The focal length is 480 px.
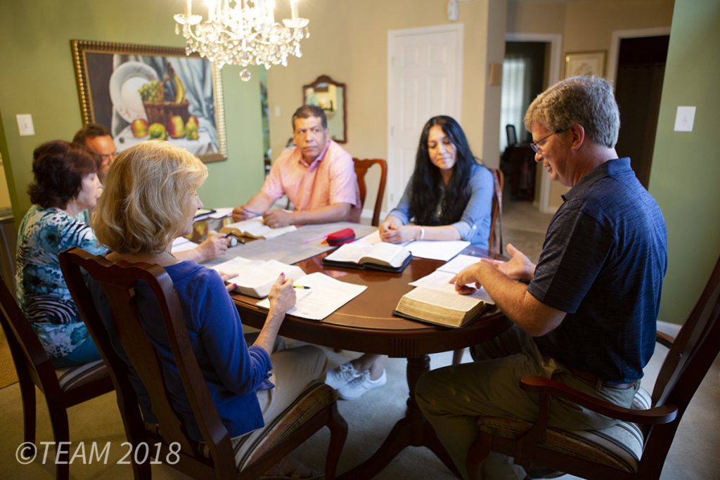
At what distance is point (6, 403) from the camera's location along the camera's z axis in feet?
7.18

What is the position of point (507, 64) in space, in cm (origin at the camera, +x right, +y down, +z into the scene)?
(247, -295, 813)

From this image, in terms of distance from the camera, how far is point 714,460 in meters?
1.78

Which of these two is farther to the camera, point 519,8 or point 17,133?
point 519,8

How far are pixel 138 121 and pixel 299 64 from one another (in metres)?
2.61

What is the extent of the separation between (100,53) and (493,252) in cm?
290

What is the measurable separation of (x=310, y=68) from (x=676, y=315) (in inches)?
176

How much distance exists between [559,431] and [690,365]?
356 millimetres

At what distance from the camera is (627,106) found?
652 cm

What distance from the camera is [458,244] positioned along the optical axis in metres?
2.01

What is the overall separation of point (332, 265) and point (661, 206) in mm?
1867

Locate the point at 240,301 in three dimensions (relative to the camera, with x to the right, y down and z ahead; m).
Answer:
(-0.36, 0.19, 1.47)

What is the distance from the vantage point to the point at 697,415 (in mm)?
2037

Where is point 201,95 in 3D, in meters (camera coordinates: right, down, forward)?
(-1.28, -1.17, 3.93)

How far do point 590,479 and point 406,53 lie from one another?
4.55 m

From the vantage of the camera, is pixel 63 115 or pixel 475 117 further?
pixel 475 117

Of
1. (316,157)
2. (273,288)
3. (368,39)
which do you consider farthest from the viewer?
(368,39)

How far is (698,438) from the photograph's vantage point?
74.7 inches

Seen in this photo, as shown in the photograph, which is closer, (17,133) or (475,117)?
(17,133)

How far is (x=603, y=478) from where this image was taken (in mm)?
1218

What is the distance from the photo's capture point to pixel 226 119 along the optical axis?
13.5ft

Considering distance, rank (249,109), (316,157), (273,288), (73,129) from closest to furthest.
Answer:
(273,288), (316,157), (73,129), (249,109)

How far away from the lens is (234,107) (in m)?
4.17
